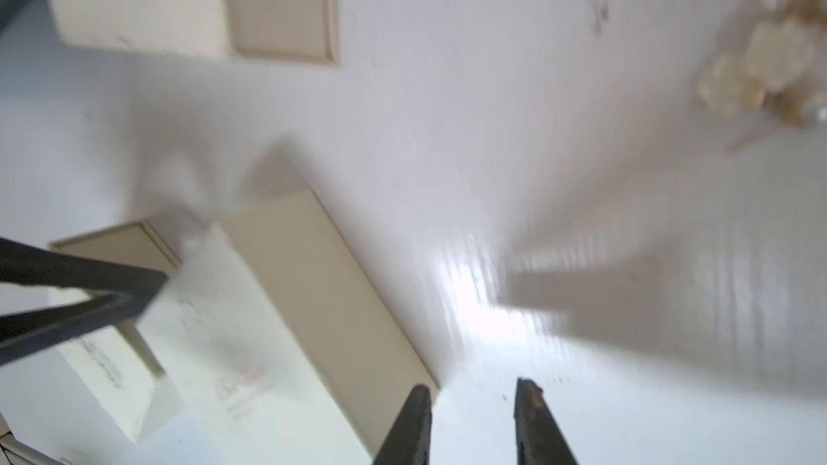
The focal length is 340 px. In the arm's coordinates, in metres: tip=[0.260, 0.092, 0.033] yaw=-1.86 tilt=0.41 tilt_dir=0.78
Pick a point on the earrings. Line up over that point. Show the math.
Earrings: at (779, 47)
Going straight down, the gripper lands at: (490, 351)
Offset right in the picture ≈ 0.061 m
Offset up in the picture ≈ 0.087 m
Picture right, in the arm's axes = (cos(yaw), sin(yaw)) = (cos(-1.86), sin(-1.86)) = (-0.285, -0.958)
Picture up, in the arm's axes = (-sin(yaw), cos(yaw)) = (0.958, -0.285)
Move = offset right × picture right + offset up × picture up = 0.061 × (-0.285, -0.958) + 0.087 × (0.958, -0.285) = (0.066, -0.083) m
Goal = tip + move = (0.260, 0.092) + (0.066, -0.083) = (0.326, 0.009) m
Distance to move = √(0.066² + (-0.083)²) = 0.106 m
Already lined up (within 0.02 m)? 0.106 ≥ 0.02, so no
